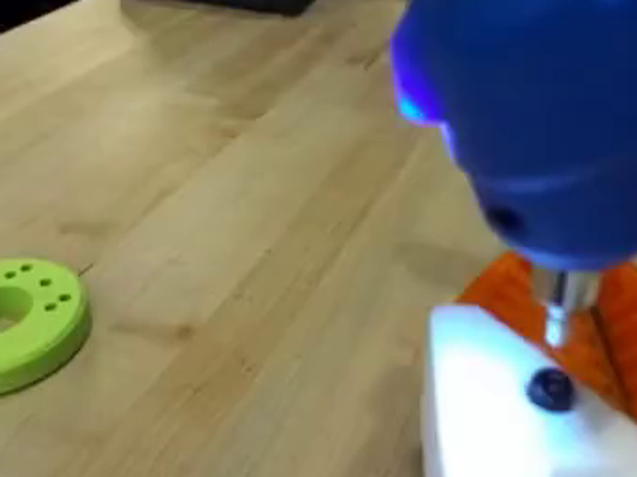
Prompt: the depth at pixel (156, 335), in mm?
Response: 393 mm

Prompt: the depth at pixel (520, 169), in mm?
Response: 110 mm

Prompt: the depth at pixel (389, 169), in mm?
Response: 526 mm

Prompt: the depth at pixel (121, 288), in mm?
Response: 425 mm

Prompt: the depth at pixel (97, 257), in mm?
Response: 449 mm

